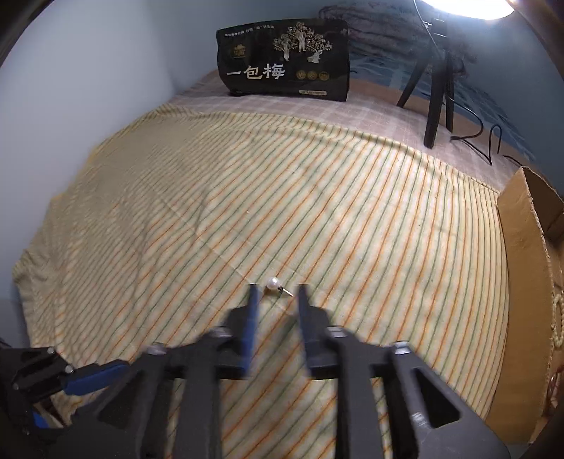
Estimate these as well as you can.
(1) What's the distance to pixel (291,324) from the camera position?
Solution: 12.7 cm
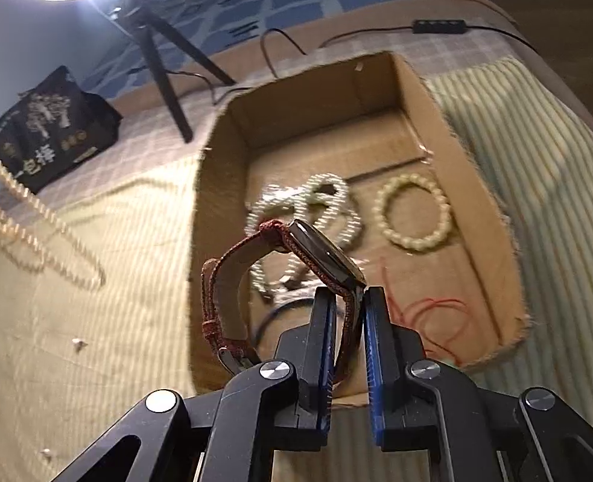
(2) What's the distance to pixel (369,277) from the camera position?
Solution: 24.0 cm
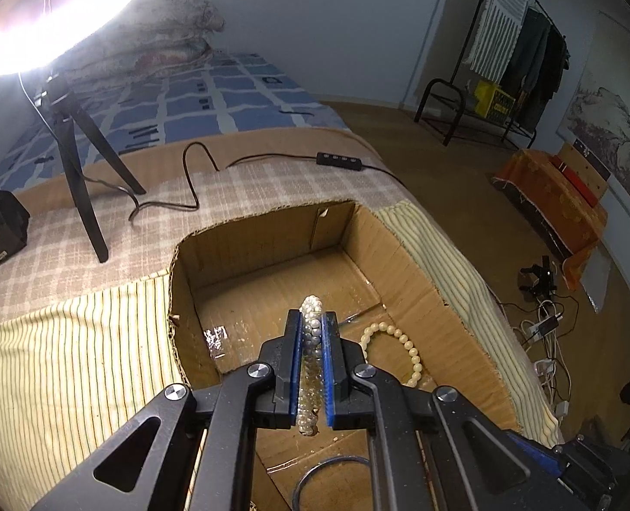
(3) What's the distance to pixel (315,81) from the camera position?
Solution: 138.4 cm
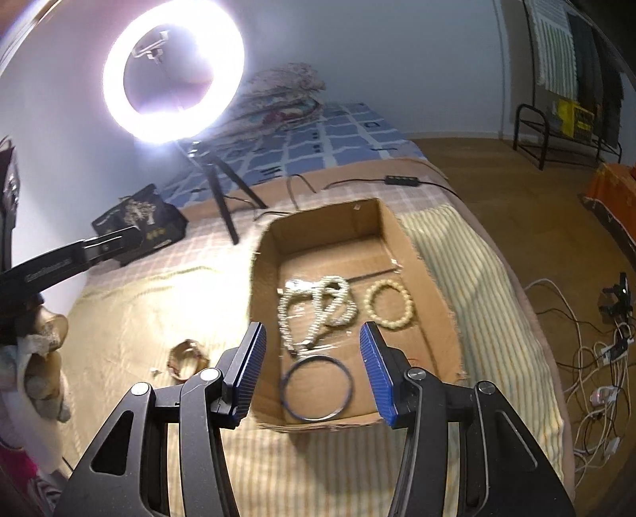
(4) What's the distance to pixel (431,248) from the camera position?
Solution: 30.6 cm
